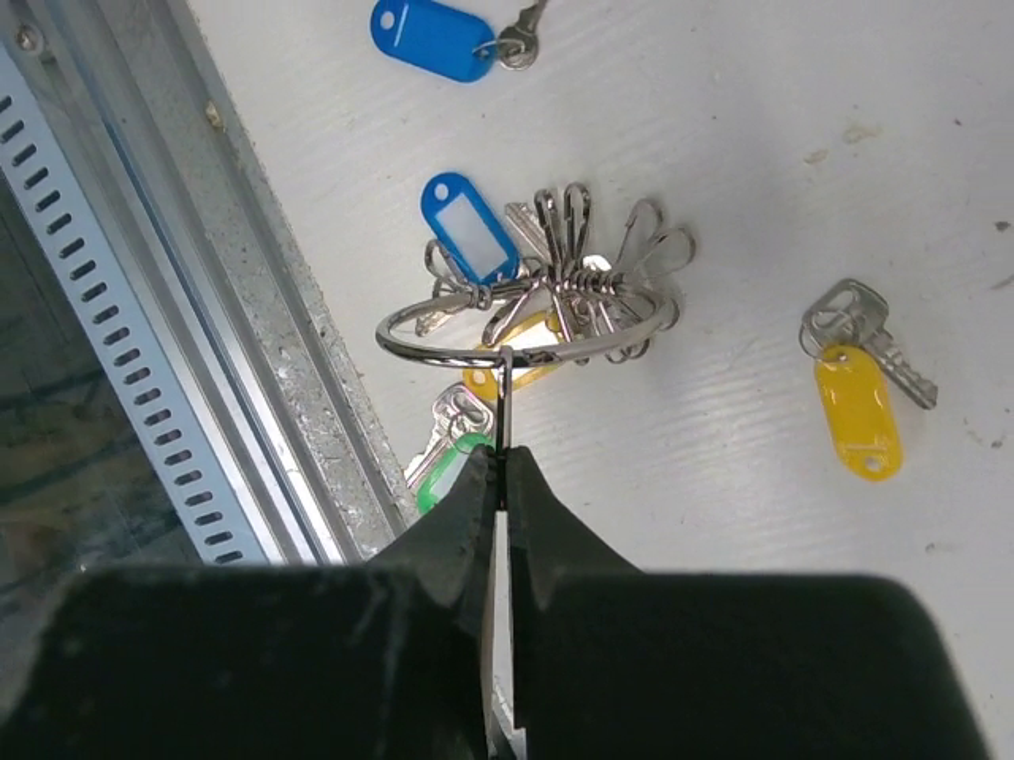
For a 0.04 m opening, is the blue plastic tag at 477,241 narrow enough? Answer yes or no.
Yes
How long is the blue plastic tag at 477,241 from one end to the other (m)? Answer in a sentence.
The length of the blue plastic tag at 477,241 is about 0.044 m.
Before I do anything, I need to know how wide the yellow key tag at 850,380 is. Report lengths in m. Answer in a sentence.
The yellow key tag at 850,380 is roughly 0.019 m across.
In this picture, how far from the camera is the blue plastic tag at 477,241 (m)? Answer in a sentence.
The distance between the lens and the blue plastic tag at 477,241 is 0.233 m.
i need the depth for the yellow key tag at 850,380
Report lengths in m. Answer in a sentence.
From the viewpoint of this photo, the yellow key tag at 850,380 is 0.205 m away.
